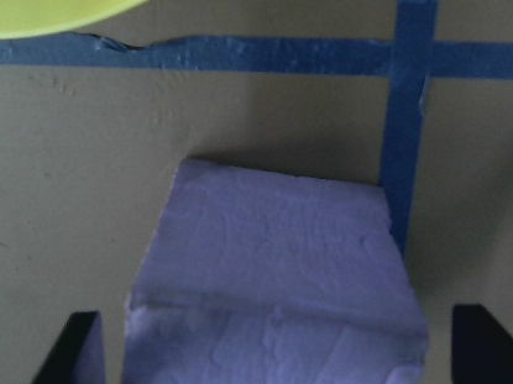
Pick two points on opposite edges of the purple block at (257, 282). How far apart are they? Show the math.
Real span ≈ 5.8 cm
Edges: (135, 282), (407, 282)
Apparent span = 407 - 135 = 272 px
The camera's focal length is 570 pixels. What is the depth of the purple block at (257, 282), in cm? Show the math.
Depth = focal length * real span / apparent span = 570 * 5.8 / 272 = 12.2 cm
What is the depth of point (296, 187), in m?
0.156
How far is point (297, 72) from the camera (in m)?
0.152
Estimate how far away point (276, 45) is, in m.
0.149
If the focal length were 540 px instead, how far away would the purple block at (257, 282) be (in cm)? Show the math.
Depth = focal length * real span / apparent span = 540 * 5.8 / 272 = 11.5 cm
